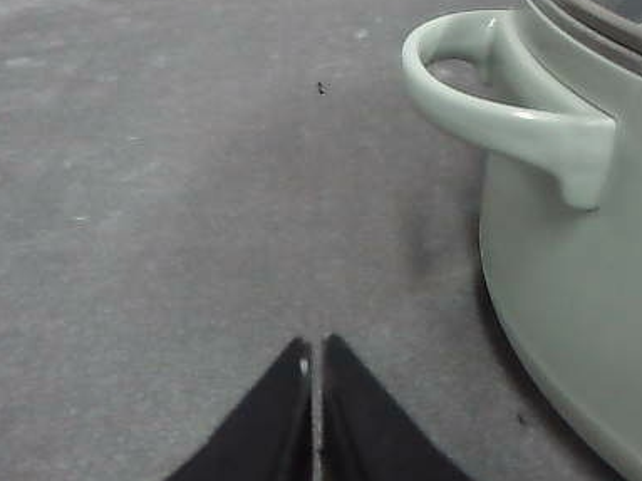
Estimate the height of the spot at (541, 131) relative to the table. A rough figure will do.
about 12 centimetres

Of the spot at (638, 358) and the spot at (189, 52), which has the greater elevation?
the spot at (638, 358)

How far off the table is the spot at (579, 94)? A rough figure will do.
about 13 centimetres

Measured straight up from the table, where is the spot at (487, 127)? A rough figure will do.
about 12 centimetres

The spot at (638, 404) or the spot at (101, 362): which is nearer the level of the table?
the spot at (101, 362)

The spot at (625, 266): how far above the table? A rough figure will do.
about 9 centimetres

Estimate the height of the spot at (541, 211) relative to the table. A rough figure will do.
about 9 centimetres

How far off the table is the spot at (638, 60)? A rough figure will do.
about 14 centimetres

